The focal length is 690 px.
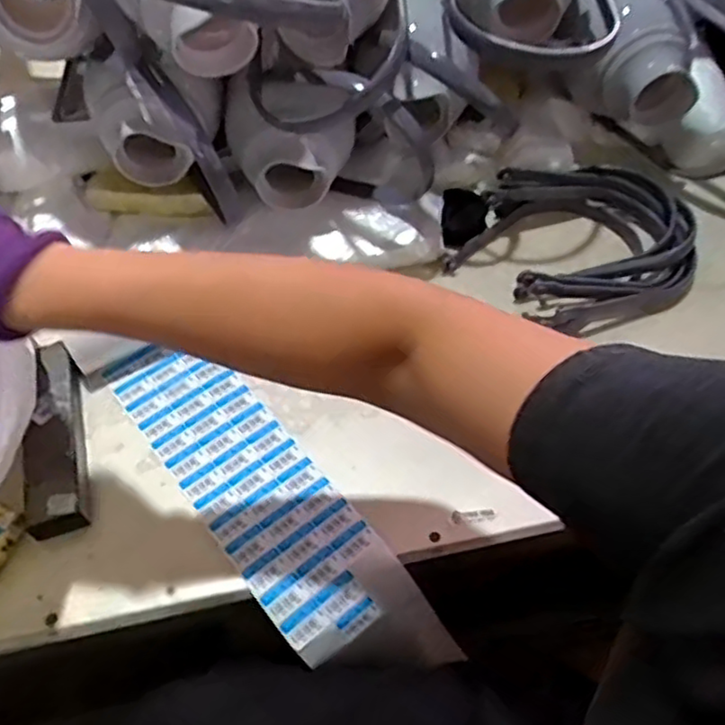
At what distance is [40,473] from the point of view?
2.005 feet

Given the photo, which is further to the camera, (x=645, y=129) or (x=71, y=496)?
(x=645, y=129)

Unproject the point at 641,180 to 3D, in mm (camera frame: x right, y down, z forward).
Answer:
(317, -207, 786)

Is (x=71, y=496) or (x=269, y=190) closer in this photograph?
(x=71, y=496)

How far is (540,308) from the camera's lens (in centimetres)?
73.2

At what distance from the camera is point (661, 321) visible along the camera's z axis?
0.74 meters

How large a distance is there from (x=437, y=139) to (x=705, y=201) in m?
0.33

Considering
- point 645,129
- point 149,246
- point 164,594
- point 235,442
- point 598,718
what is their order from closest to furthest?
point 598,718 < point 164,594 < point 235,442 < point 149,246 < point 645,129

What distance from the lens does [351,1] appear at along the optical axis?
2.125 ft

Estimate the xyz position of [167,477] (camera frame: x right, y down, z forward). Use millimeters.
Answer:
(-177, 104, 631)

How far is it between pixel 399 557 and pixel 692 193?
1.859 ft

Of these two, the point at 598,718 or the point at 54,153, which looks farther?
the point at 54,153

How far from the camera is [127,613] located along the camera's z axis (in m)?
0.55

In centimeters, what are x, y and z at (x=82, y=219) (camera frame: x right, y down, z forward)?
(-33.8, -17.3, 83.6)

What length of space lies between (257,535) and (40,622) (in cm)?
18.4

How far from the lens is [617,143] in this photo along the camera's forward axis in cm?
86.6

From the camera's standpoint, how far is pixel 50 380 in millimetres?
665

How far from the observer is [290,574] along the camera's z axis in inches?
22.52

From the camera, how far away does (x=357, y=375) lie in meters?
0.42

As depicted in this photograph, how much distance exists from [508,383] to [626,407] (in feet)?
0.29

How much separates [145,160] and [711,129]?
65.8 cm

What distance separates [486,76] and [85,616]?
70.2 cm

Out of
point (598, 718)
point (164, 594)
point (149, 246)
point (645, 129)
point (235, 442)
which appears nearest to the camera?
point (598, 718)
